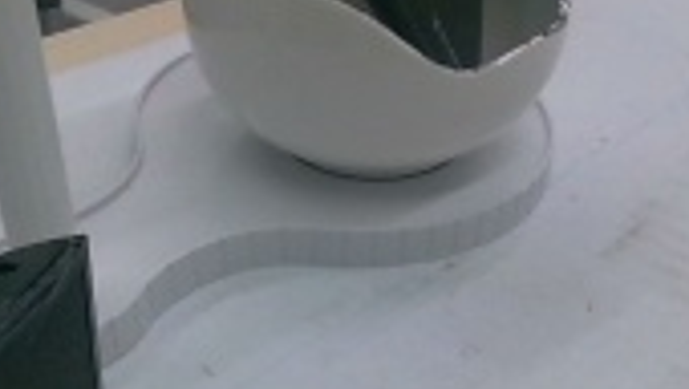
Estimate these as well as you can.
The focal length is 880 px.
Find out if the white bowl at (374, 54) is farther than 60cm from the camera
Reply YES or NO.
NO

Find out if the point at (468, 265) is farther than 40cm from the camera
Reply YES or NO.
NO

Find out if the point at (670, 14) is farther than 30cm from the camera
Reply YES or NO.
YES

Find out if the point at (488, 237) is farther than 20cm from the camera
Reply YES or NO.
YES

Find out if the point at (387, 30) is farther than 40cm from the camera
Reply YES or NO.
NO

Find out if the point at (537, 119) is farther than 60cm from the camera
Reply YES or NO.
NO

